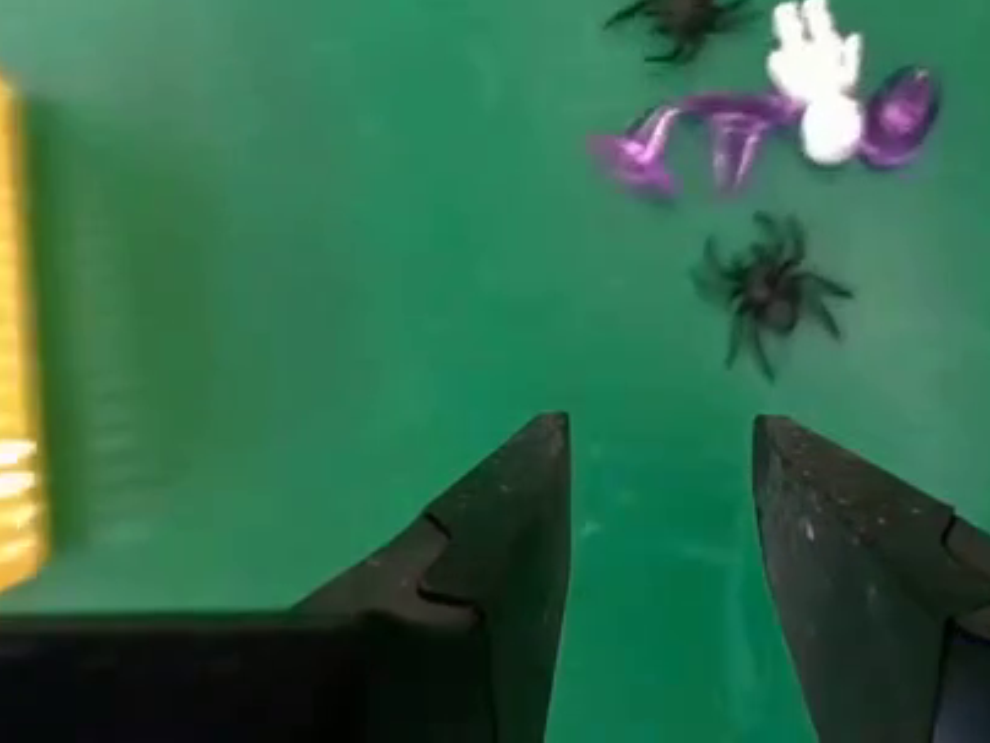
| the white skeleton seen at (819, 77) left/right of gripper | right |
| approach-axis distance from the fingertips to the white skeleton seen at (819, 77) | 3.1 in |
